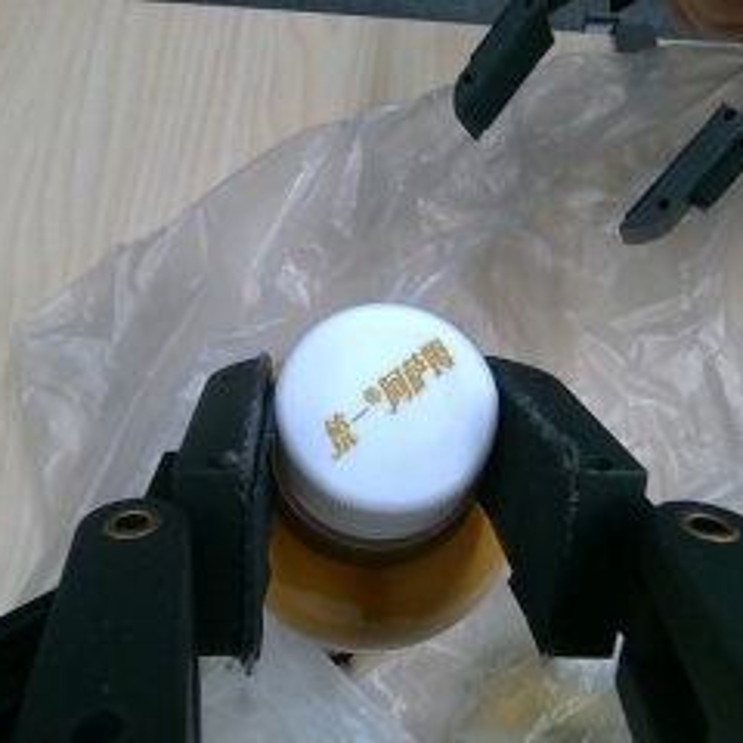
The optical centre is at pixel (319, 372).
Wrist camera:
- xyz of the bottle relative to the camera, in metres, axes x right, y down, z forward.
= [0.009, 0.024, 0.090]
